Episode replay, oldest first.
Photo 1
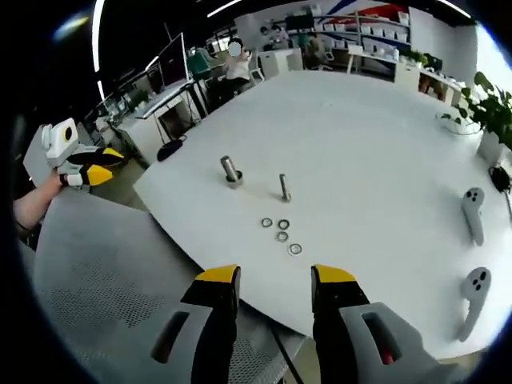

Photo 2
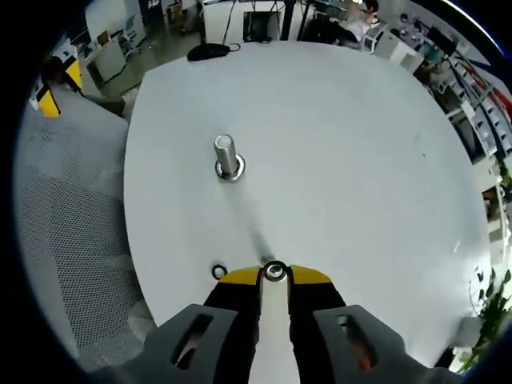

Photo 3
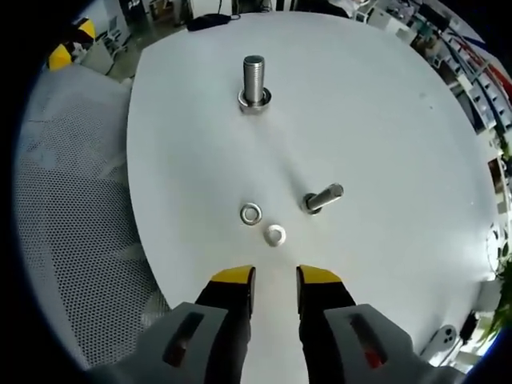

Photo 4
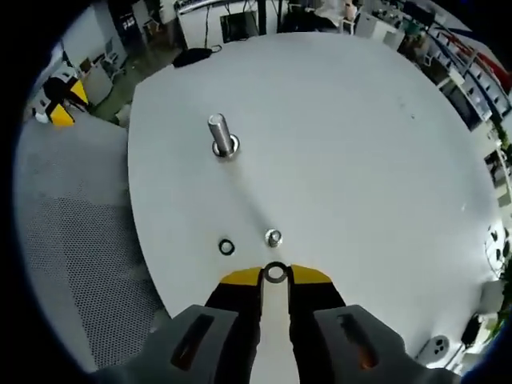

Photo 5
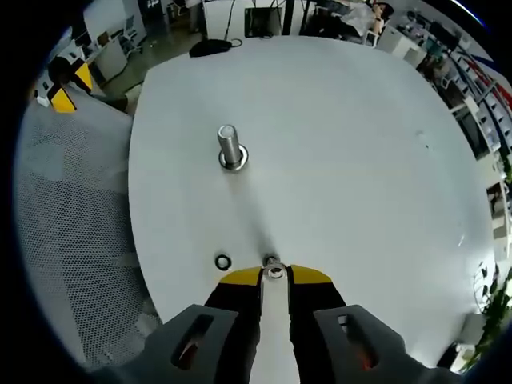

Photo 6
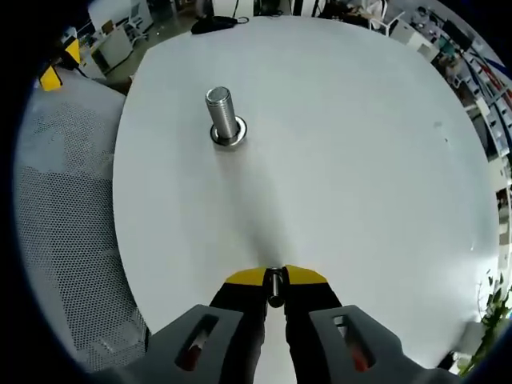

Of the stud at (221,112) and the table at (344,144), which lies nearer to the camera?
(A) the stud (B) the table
A
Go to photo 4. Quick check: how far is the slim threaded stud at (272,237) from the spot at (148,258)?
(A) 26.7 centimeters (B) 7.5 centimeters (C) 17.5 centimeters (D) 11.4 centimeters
C
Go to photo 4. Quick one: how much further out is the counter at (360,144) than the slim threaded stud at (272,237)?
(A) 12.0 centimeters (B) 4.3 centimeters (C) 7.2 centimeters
B
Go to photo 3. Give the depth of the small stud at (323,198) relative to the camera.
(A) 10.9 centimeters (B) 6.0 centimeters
A
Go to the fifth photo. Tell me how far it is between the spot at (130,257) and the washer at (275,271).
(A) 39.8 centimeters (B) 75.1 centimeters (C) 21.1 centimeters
C
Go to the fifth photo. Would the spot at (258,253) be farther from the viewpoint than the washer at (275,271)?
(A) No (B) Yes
B
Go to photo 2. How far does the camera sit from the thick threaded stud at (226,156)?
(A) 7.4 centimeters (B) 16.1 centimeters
B
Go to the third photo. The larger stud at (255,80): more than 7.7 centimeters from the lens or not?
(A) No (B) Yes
B
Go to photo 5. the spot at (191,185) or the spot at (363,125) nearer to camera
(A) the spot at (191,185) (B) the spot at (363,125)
A
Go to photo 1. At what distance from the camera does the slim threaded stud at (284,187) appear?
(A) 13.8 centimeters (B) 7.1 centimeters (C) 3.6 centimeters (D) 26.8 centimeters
D
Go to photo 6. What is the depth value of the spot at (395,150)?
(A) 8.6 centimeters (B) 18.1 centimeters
B
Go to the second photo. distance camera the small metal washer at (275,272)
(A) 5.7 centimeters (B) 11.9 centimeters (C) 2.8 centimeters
B
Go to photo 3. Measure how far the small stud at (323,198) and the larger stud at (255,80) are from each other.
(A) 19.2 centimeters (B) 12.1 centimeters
B
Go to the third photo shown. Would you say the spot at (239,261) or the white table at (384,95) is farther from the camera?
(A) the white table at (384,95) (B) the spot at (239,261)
A
